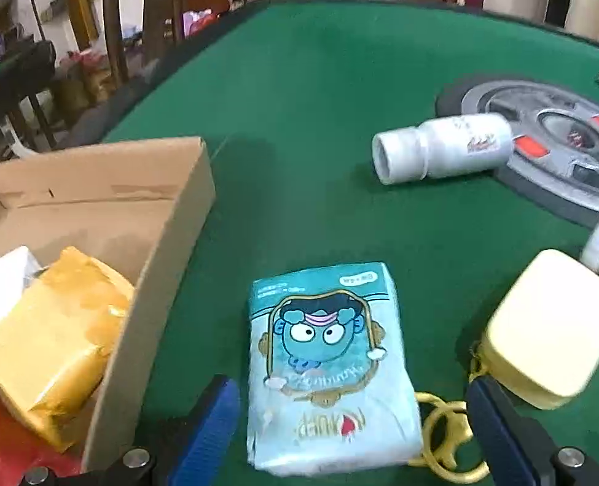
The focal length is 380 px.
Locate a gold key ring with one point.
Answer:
(448, 444)

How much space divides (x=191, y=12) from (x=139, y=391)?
2526mm

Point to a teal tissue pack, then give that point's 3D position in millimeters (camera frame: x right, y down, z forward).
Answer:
(331, 358), at (10, 38, 119)

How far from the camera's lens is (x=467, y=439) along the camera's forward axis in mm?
111

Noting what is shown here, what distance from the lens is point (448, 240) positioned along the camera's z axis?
0.175 metres

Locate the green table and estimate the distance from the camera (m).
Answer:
[356, 82], 0.307 m

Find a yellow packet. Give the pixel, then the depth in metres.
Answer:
(54, 340), 0.120 metres

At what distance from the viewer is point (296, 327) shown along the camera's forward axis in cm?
12.9

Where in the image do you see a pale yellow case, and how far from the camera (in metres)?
(549,321), 0.117 metres

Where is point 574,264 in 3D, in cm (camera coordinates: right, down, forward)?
(11.7, 0.7, 13.0)

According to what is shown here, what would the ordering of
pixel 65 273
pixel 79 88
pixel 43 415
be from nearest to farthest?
pixel 43 415 < pixel 65 273 < pixel 79 88

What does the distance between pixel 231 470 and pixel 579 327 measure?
0.142 metres

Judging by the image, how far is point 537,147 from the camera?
0.224 meters

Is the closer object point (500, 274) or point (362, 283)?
point (362, 283)

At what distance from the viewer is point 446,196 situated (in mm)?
198

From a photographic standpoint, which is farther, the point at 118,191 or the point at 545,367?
the point at 118,191

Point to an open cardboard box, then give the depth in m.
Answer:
[171,260], 0.152 m

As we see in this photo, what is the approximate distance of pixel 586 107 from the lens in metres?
0.269

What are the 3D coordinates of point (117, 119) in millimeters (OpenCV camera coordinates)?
(-177, -120, 320)

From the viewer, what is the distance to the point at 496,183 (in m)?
0.202

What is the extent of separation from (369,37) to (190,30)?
197.4 centimetres

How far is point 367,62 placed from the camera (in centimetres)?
34.0

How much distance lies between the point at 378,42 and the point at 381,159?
0.268 metres
